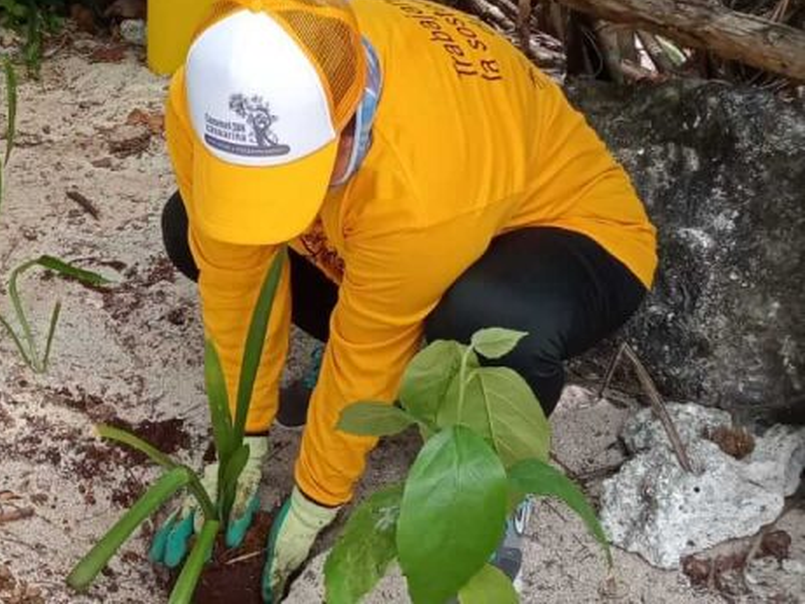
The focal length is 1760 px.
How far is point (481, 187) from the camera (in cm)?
201.6
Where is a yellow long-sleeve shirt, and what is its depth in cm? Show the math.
Position in the image: (414, 215)
Endpoints: (250, 428), (540, 75)
Size in pixels = sqrt((540 - 250)^2 + (428 - 75)^2) = 457 px
Actual size: about 53.9 cm
Depth = focal length * actual size / size in pixels = 1760 * 53.9 / 457 = 207.6 cm
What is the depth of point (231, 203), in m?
1.85
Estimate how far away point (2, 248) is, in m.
2.81
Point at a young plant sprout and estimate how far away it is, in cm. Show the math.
Position in the image: (185, 473)
Endpoints: (84, 589), (283, 250)
Size in pixels = sqrt((283 - 84)^2 + (589 - 250)^2) = 393 px
Actual size: about 47.4 cm
Depth = focal length * actual size / size in pixels = 1760 * 47.4 / 393 = 212.3 cm
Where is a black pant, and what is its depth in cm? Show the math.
Position in the image: (489, 295)
Endpoints: (168, 253), (632, 309)
Size in pixels = sqrt((632 - 168)^2 + (309 - 253)^2) = 467 px
Actual size: about 56.9 cm
Depth = focal length * actual size / size in pixels = 1760 * 56.9 / 467 = 214.4 cm
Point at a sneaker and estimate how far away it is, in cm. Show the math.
Position in the image: (514, 543)
Endpoints: (514, 587), (522, 500)
Size in pixels = sqrt((522 - 514)^2 + (587 - 500)^2) = 87 px
Actual size: about 10.9 cm
Depth = focal length * actual size / size in pixels = 1760 * 10.9 / 87 = 220.5 cm
